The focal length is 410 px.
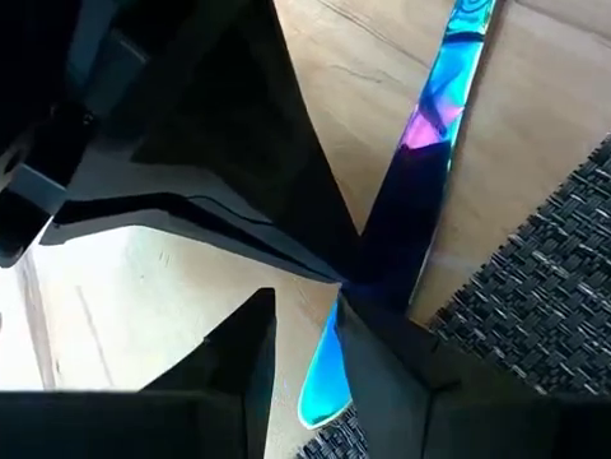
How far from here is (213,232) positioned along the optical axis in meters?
0.10

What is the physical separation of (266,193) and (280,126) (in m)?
0.02

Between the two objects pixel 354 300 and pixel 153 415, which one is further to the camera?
pixel 354 300

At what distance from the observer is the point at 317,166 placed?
0.11 metres

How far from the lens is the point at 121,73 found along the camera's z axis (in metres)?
0.07

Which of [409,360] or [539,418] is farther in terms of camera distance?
[409,360]

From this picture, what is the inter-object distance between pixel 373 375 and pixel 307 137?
5.9 cm

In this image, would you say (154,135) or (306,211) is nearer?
(154,135)

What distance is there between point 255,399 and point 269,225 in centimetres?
4.6

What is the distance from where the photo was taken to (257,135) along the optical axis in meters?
0.10

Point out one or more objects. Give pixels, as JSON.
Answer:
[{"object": "utensil", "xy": [438, 115]}]

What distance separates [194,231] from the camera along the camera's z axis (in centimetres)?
10.1

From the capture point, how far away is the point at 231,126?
0.09 meters

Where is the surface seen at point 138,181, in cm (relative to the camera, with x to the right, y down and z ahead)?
(-3.5, -1.0, 8.3)

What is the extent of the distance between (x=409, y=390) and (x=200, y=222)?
0.06 meters

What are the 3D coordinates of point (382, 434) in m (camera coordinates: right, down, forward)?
(0.014, 0.039, 0.079)

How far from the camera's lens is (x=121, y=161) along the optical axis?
77 millimetres

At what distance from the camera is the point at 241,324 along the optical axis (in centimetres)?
8.1
